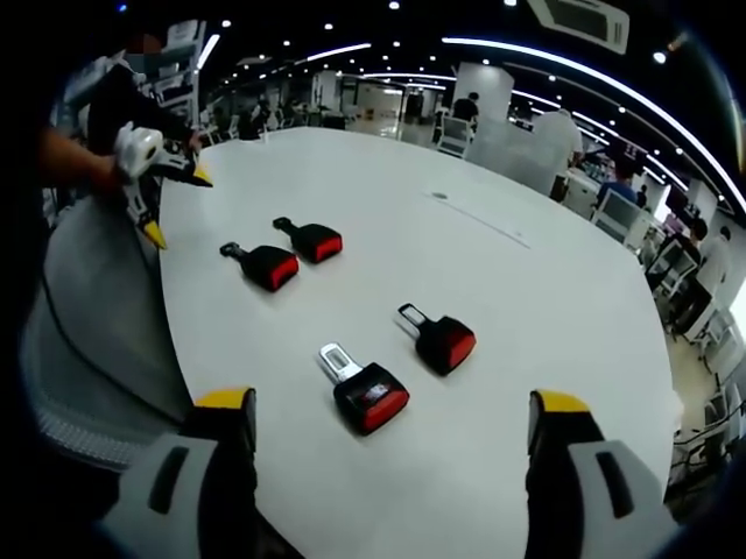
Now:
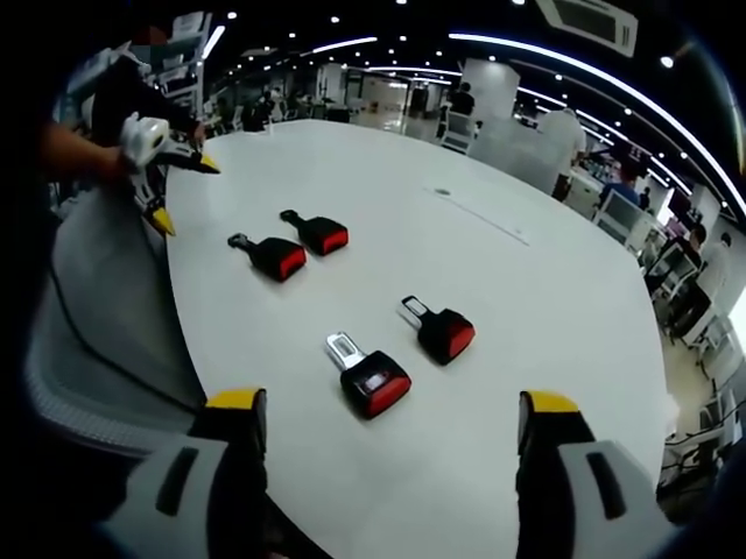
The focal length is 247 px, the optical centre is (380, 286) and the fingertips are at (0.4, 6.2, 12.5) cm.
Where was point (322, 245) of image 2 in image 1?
[315, 252]
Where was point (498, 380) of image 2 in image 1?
[501, 387]
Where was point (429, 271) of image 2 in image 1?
[427, 277]
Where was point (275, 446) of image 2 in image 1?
[268, 455]
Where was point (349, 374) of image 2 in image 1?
[343, 388]
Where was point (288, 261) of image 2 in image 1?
[280, 270]
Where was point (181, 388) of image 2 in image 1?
[172, 402]
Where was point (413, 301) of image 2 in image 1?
[410, 309]
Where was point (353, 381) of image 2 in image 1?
[347, 395]
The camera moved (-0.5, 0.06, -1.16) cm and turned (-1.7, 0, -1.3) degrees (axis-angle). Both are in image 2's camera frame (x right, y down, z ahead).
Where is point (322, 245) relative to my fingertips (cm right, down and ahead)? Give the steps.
In image 1: (315, 252)
Lens distortion: small
Corrected for the turn = (315, 252) rotated by (1.7, 0, 1.3) degrees = (316, 243)
Shift in x = 316 - 322 = -6 px, too small to triangulate
Depth ≈ 32.4 cm
Right of the camera ≈ -7.9 cm
Down from the camera ≈ -5.5 cm
Offset = (right, down, depth) - fingertips = (-7.9, -5.5, 32.4) - (0.4, 6.2, 12.5) = (-8.3, -11.7, 19.9) cm
Between the fingers? no
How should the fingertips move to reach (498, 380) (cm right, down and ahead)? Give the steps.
In image 1: (501, 387)
Lens distortion: too large to triangulate
Depth ≈ 22.8 cm
Right of the camera ≈ 12.5 cm
Down from the camera ≈ 10.0 cm
Offset = (right, down, depth) - fingertips = (12.5, 10.0, 22.8) - (0.4, 6.2, 12.5) = (12.1, 3.8, 10.3) cm
Between the fingers? no
